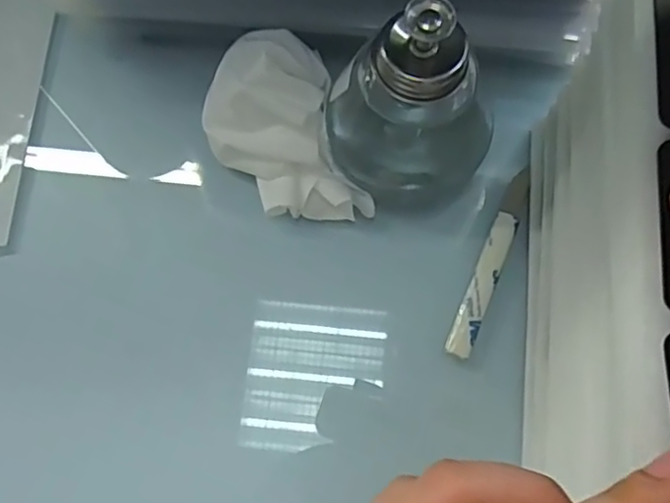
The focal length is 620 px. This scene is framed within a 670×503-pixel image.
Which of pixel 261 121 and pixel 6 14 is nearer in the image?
pixel 261 121

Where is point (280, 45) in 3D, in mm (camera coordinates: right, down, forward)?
(-27, -101, 305)

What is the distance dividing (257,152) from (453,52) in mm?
109

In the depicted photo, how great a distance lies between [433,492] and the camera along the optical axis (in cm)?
16.9

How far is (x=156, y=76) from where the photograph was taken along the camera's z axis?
0.370 meters

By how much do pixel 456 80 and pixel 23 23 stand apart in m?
0.310

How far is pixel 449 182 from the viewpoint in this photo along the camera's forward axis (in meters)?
0.317

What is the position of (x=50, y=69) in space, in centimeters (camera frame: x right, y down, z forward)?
(-15.7, -10.0, 34.3)

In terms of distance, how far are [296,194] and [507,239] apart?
0.107m

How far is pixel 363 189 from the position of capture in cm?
31.4

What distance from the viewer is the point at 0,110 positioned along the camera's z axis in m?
0.367

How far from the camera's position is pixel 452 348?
30.0cm

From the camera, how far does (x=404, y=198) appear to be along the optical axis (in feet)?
1.048

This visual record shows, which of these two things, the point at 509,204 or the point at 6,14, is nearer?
the point at 509,204

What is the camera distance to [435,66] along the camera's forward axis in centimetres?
26.2

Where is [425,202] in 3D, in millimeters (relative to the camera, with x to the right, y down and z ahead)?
(47, -26, 321)

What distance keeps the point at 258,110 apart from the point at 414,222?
9.8cm

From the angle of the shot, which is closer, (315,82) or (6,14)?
(315,82)

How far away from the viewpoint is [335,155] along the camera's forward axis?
309 mm

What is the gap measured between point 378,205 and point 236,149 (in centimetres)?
7.7
